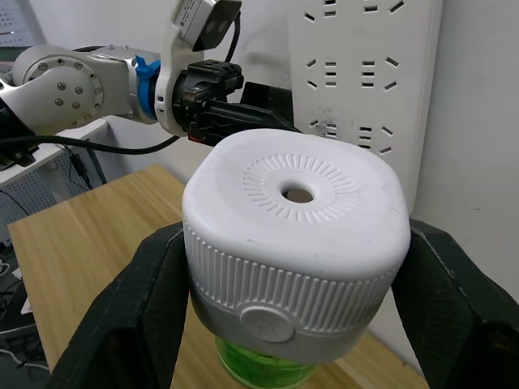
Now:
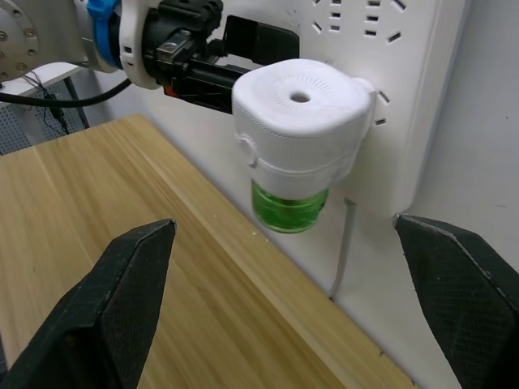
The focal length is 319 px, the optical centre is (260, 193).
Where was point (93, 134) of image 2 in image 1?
[118, 186]
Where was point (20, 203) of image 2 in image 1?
[57, 251]
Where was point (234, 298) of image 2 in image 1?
hidden
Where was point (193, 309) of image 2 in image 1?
hidden
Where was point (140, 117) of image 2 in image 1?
[159, 167]
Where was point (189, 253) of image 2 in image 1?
hidden
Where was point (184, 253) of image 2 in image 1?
hidden
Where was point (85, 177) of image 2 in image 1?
[113, 224]
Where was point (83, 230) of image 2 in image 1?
[115, 271]
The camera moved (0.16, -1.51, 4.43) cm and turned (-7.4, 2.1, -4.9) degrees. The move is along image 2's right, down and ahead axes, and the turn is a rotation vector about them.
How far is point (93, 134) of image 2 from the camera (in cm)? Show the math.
In image 1: (118, 186)
Lens distortion: small
Without the rotation = (118, 186) rotated by (7.4, -2.1, 4.9) degrees = (105, 131)
Shift in x = 105 − 93 = 12 px
Pixels from centre = 105 − 260 = -155 px
Depth = (focal length × move right − pixels from centre × move ahead) ÷ shift = (319 × 0.16 − (-155) × 4.43) ÷ 12 = (51.04 − (-686.65)) ÷ 12 = 737.69 ÷ 12 = 61.5 cm
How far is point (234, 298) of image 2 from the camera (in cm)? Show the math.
In image 1: hidden, so can't triangulate
Estimated depth ≈ 36.4 cm
